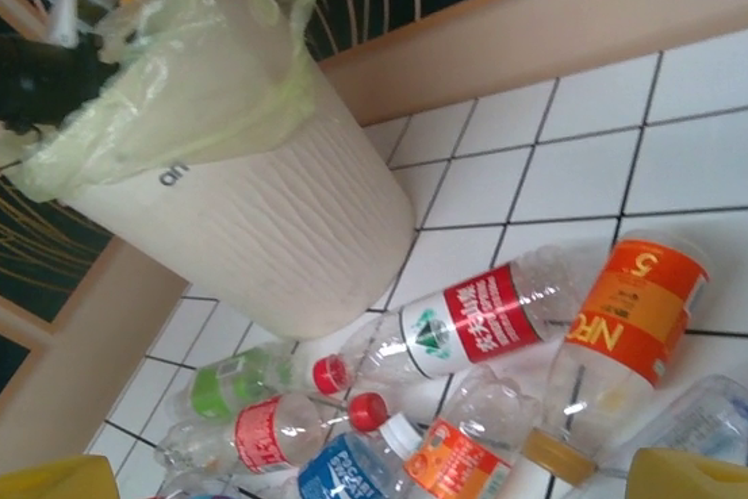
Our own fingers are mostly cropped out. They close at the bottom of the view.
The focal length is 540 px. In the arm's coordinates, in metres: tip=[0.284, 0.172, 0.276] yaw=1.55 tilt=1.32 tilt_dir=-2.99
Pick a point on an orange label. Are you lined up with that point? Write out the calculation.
Orange label: at (453, 467)
Spot straight below the gripper: below the image
Offset right in the image ≈ -0.077 m
Offset up in the image ≈ 0.112 m
Image right, in the arm's axes = (cos(yaw), sin(yaw)) = (cos(1.55), sin(1.55)) = (0.021, 1.000)
Image up, in the arm's axes = (-sin(yaw), cos(yaw)) = (-1.000, 0.021)
Move = offset right · image right + offset up · image up = -0.077 · (0.021, 1.000) + 0.112 · (-1.000, 0.021) = (-0.114, -0.075) m
Target = tip + move = (0.284, 0.172) + (-0.114, -0.075) = (0.170, 0.097) m
Length of the move = √((-0.114)² + (-0.075)²) = 0.136 m
Lined up (within 0.02 m)? 0.136 ≥ 0.02, so no
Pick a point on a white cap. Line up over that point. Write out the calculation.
White cap: at (399, 433)
Spot straight below the gripper: below the image
Offset right in the image ≈ -0.117 m
Offset up in the image ≈ 0.153 m
Image right, in the arm's axes = (cos(yaw), sin(yaw)) = (cos(1.55), sin(1.55)) = (0.021, 1.000)
Image up, in the arm's axes = (-sin(yaw), cos(yaw)) = (-1.000, 0.021)
Move = offset right · image right + offset up · image up = -0.117 · (0.021, 1.000) + 0.153 · (-1.000, 0.021) = (-0.155, -0.114) m
Target = tip + move = (0.284, 0.172) + (-0.155, -0.114) = (0.129, 0.058) m
Length of the move = √((-0.155)² + (-0.114)²) = 0.192 m
Lined up already (within 0.02 m)? 0.192 ≥ 0.02, so no
